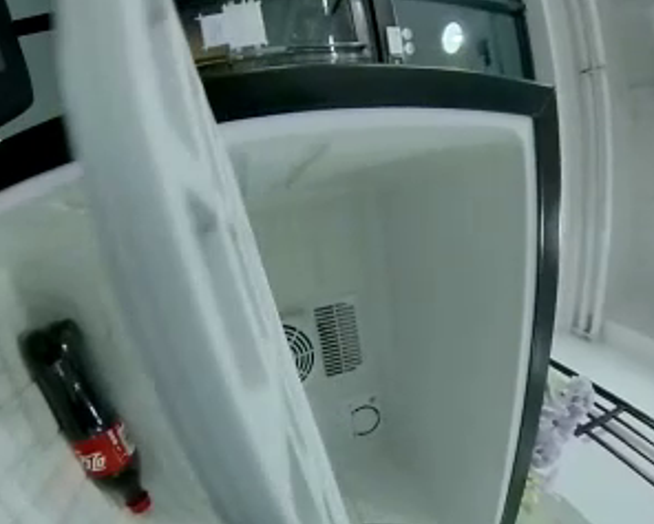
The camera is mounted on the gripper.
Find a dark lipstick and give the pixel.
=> I can't tell, because I don't see any dark lipstick.
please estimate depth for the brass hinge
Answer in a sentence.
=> The camera can't see the brass hinge from here.
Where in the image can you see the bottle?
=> (85, 414)
